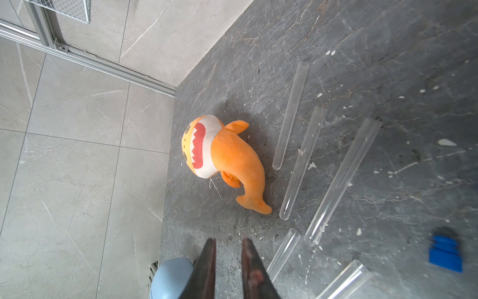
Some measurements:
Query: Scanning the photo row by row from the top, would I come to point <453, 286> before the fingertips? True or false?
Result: false
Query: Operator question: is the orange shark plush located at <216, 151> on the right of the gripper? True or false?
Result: false
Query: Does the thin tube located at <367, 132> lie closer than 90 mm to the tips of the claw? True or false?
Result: false
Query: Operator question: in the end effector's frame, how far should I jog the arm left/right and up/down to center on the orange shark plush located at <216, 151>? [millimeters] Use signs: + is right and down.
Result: (-25, 41)
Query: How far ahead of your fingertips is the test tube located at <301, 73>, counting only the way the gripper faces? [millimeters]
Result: 200
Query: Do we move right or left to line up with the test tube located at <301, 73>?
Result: right
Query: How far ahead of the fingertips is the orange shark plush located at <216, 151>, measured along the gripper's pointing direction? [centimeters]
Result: 19.1
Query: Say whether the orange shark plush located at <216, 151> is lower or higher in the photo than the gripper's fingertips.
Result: higher
